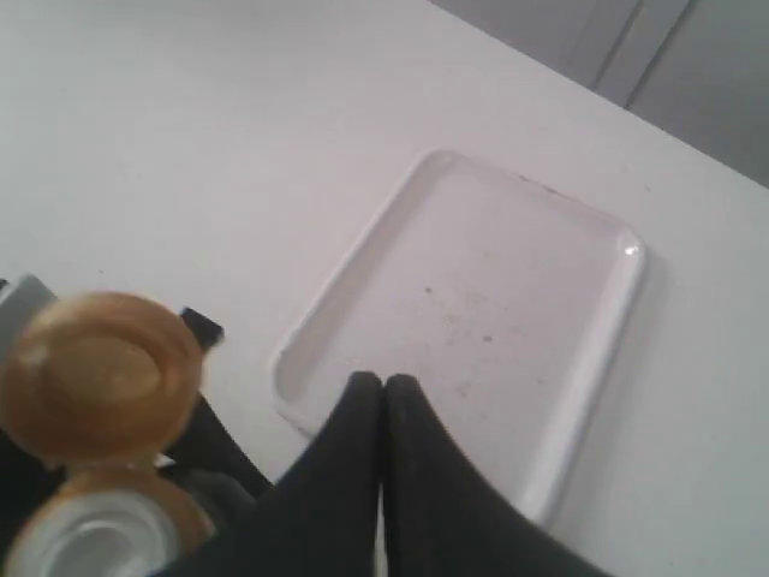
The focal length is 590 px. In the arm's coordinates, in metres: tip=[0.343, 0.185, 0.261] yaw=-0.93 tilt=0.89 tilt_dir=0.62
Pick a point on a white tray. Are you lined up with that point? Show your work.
White tray: at (487, 285)
Going straight down, the gripper lands at: (361, 549)
Error right in the picture ≈ 0.089 m
Error up in the picture ≈ 0.176 m
Picture right, in the arm's axes = (cos(yaw), sin(yaw)) = (cos(-0.93), sin(-0.93)) = (0.598, -0.802)
Picture up, in the arm's axes = (-sin(yaw), cos(yaw)) = (0.802, 0.598)
Move = error right × picture right + error up × picture up = 0.089 × (0.598, -0.802) + 0.176 × (0.802, 0.598) = (0.194, 0.034) m
Goal = tip + move = (0.343, 0.185) + (0.194, 0.034) = (0.537, 0.219) m
Distance to move = √(0.194² + 0.034²) = 0.197 m
Lined up (within 0.02 m)? 0.197 ≥ 0.02, so no
